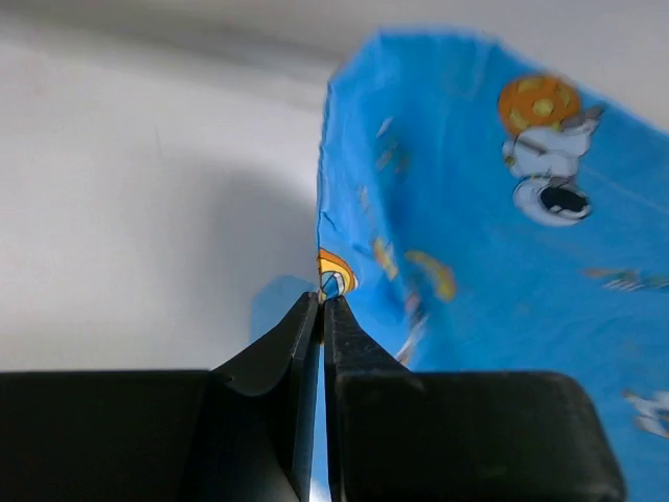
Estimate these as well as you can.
1. I want the one farther from the camera, the point at (113, 256) or the cloth at (490, 242).
The point at (113, 256).
2. Is the gap between the camera and the point at (476, 112) smaller than 30 centimeters?
Yes.
3. The point at (389, 244) nearer to the lens than the point at (17, 119)?
Yes.
